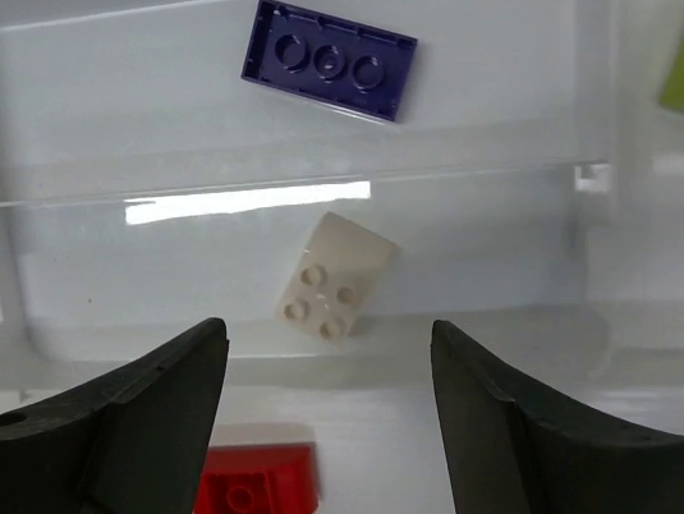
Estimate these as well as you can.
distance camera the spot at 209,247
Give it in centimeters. 22.7 cm.
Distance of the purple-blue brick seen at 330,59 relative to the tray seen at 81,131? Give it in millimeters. 119 mm.
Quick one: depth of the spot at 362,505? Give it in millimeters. 239 mm.
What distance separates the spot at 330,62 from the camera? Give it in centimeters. 20.1 cm.
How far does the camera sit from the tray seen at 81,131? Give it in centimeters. 22.8 cm.
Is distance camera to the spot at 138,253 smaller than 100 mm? No.
